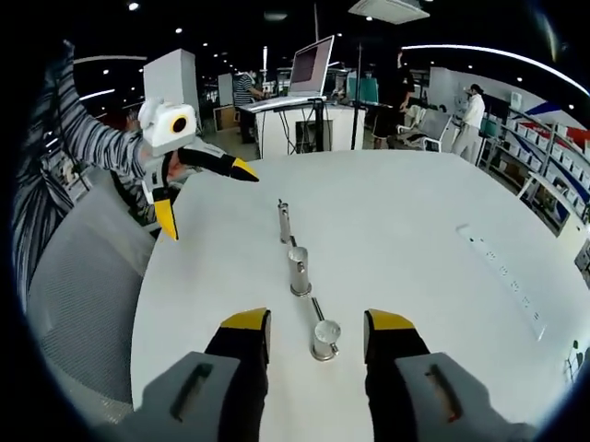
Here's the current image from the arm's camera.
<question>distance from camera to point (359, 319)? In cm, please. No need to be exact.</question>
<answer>The range from the camera to point (359, 319) is 19 cm.</answer>
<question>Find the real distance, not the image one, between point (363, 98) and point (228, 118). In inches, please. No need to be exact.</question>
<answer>distance from point (363, 98) to point (228, 118) is roughly 153 in</answer>
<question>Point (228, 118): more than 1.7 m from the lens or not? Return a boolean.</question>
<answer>True</answer>
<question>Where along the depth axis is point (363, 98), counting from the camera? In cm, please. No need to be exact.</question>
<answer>The estimated depth of point (363, 98) from the camera is 145 cm.</answer>
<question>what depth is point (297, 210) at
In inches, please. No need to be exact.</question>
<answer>From where the picture was taken, point (297, 210) is about 14 in away.</answer>
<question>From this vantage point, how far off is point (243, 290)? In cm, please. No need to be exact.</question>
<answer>From where the picture was taken, point (243, 290) is about 23 cm away.</answer>
